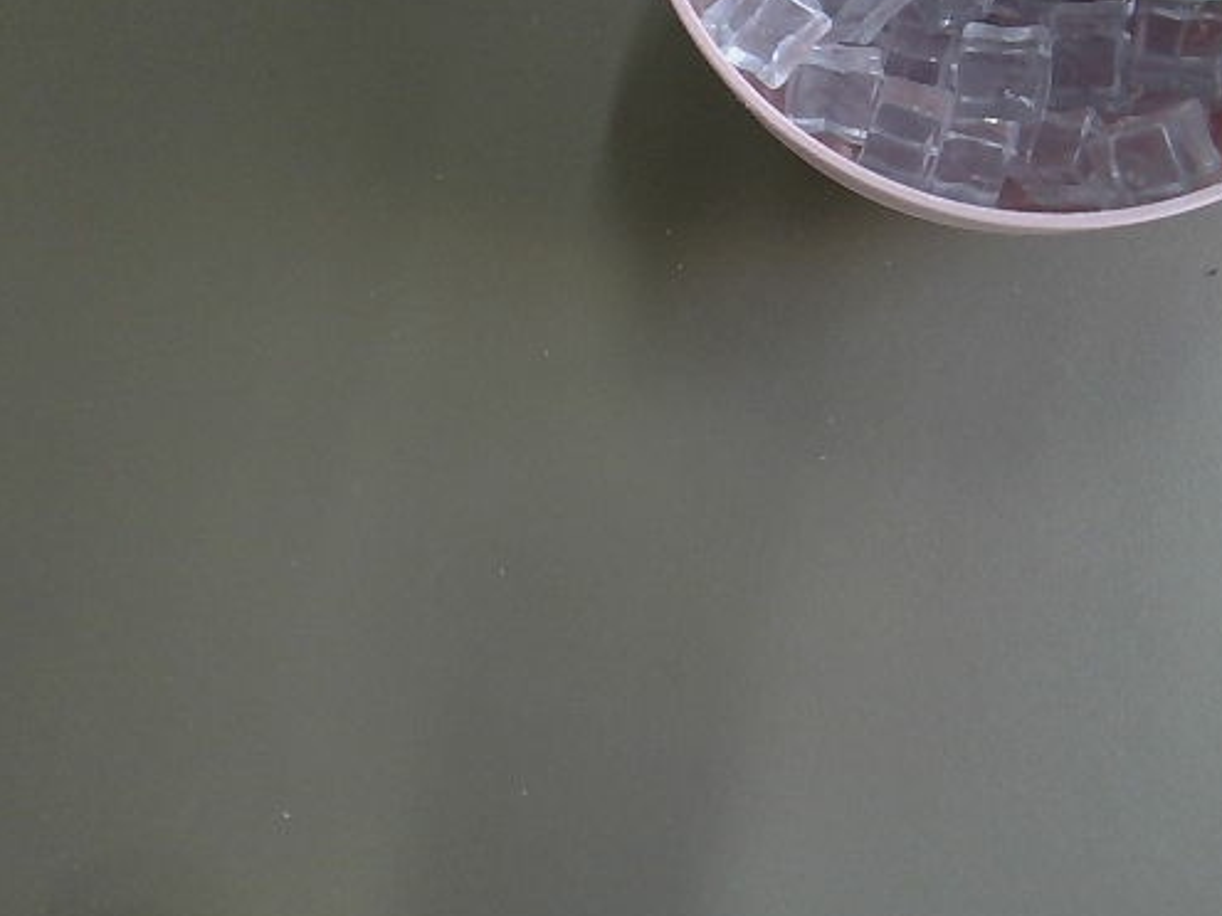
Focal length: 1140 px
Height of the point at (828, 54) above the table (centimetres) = 5.8
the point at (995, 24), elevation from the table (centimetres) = 5.7
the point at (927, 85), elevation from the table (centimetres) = 5.5
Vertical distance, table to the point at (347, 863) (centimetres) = 0.0
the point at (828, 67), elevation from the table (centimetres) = 5.6
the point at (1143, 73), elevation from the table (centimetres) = 5.8
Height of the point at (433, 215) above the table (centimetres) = 0.0
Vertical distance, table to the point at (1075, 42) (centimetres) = 5.7
